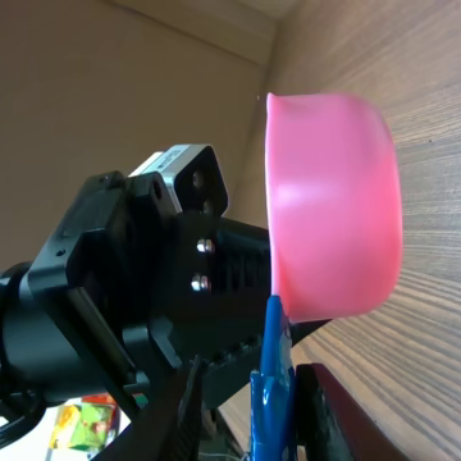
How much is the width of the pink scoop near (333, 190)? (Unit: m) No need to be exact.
approx. 0.03m
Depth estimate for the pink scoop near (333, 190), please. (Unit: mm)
approx. 106mm
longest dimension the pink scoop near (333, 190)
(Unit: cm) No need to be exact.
approx. 6cm
